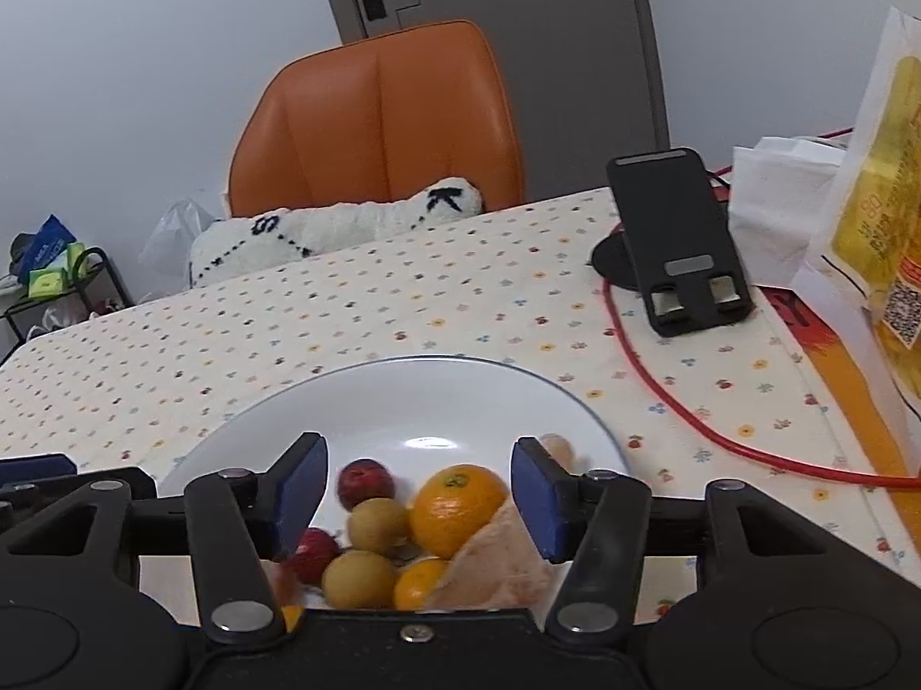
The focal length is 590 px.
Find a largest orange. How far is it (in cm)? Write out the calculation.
Location: (458, 499)
Edge pixels: (416, 542), (488, 470)
Apparent span = √((488 − 416)² + (542 − 470)²) = 102 px
Actual span ≈ 3.8 cm
Depth = focal length × actual span ÷ apparent span = 590 × 3.8 ÷ 102 = 22.0 cm
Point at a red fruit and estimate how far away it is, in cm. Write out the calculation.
Location: (362, 481)
Edge pixels: (336, 490), (389, 474)
Apparent span = √((389 − 336)² + (490 − 474)²) = 55 px
Actual span ≈ 2.4 cm
Depth = focal length × actual span ÷ apparent span = 590 × 2.4 ÷ 55 = 25.7 cm
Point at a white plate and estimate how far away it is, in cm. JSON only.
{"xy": [419, 413], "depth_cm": 27.2}
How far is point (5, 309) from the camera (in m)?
1.71
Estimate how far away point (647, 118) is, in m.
1.63
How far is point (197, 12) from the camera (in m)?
1.47
